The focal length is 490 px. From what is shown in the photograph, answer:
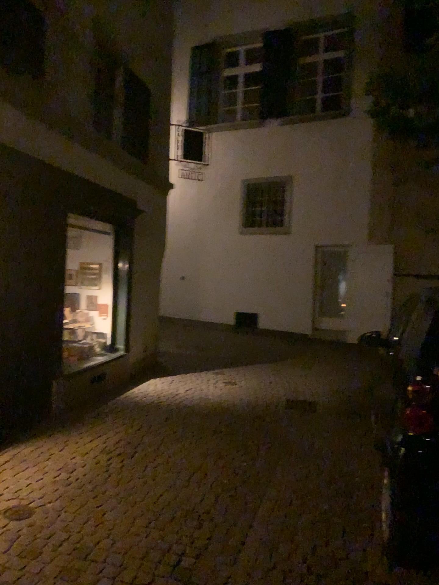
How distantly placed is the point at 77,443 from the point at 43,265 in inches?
64.9

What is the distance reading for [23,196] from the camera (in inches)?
159

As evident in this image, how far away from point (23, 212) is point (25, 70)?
118cm

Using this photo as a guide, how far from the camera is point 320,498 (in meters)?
3.42

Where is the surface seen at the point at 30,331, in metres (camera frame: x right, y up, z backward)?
(-1.67, -0.40, -4.31)

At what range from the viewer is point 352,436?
462 centimetres

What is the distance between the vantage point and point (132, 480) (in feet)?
11.5

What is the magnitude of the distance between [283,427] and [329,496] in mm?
1397

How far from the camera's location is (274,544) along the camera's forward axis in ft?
9.27

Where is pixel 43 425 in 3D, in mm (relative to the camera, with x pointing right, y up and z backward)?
(-1587, -1259, -4418)

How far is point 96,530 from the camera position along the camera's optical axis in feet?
9.27

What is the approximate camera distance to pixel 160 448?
4.17 meters

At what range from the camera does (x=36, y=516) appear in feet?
9.59

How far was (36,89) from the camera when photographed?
4.12 metres

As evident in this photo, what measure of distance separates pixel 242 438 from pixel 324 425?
0.94 m

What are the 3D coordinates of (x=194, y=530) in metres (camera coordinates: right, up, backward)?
(-0.15, -1.46, -2.92)
